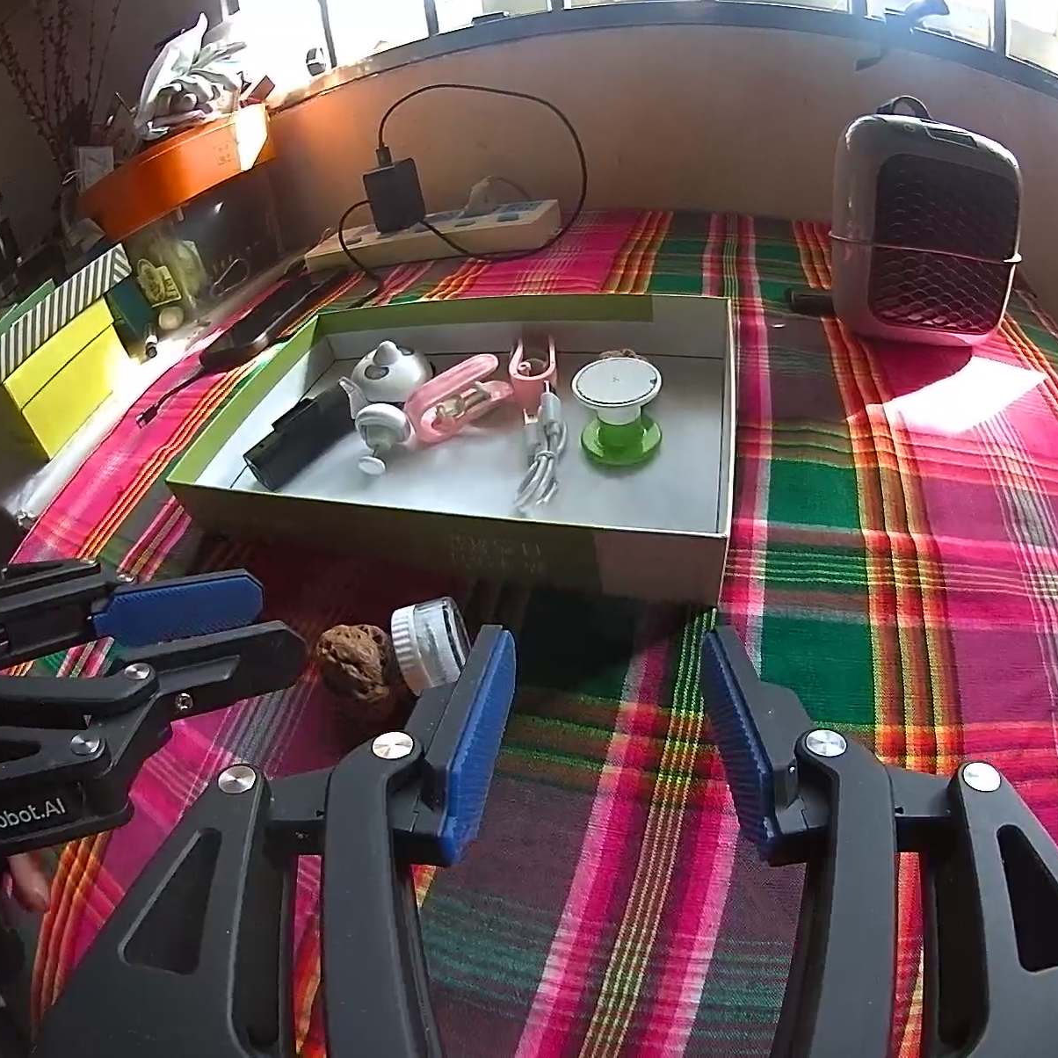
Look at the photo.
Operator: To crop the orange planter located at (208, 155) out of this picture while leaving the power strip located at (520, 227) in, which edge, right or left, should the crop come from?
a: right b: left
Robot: b
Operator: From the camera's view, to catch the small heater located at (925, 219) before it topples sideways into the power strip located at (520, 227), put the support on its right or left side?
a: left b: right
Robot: a
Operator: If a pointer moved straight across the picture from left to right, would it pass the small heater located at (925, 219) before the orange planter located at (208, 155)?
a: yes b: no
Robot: b
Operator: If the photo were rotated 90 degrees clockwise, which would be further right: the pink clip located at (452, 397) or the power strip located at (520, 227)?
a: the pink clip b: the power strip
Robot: b
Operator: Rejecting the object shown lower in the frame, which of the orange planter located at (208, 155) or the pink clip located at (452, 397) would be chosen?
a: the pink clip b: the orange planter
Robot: b
